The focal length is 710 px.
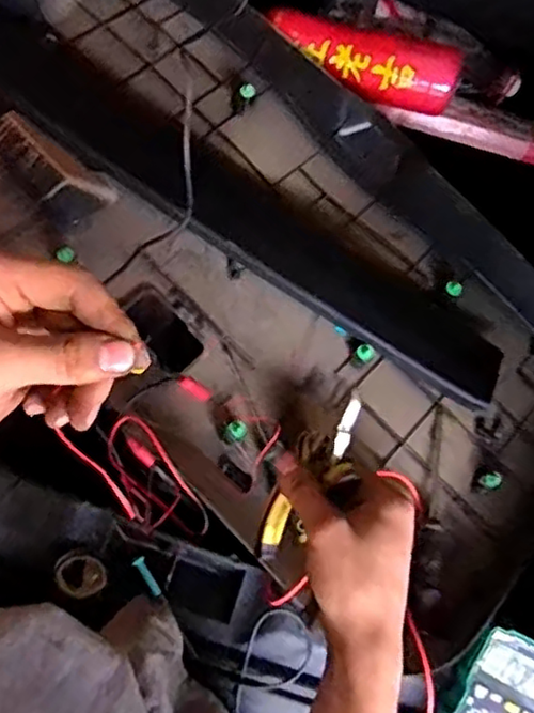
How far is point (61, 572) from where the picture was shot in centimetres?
73.1

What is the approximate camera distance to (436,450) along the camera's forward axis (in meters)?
0.810

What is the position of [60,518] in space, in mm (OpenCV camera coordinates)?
(-213, 166, 726)

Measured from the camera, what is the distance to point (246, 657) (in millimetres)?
731

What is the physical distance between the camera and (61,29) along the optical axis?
844mm

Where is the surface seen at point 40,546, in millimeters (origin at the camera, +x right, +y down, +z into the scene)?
(-236, 196, 731)

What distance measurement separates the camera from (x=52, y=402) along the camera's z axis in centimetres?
31.8

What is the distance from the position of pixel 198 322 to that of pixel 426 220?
1.120 ft

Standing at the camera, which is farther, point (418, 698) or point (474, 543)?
point (474, 543)

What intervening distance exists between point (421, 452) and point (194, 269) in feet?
1.060

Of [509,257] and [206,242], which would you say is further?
[509,257]

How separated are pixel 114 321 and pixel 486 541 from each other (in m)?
0.574

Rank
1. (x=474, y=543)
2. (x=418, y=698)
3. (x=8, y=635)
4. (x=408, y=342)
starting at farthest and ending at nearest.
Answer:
1. (x=408, y=342)
2. (x=474, y=543)
3. (x=418, y=698)
4. (x=8, y=635)

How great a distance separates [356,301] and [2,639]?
1.903 ft

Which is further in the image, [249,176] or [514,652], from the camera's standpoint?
[249,176]

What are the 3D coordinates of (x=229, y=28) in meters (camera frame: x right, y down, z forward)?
(-0.050, -0.426, 0.905)

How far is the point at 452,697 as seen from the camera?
711mm

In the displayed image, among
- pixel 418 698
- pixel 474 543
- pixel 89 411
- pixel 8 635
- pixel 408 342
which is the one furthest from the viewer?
pixel 408 342

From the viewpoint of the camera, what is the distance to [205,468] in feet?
2.407

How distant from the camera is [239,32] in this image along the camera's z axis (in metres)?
0.905

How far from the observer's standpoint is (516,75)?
1008 mm

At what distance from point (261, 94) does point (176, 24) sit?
152mm

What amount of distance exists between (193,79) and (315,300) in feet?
1.073
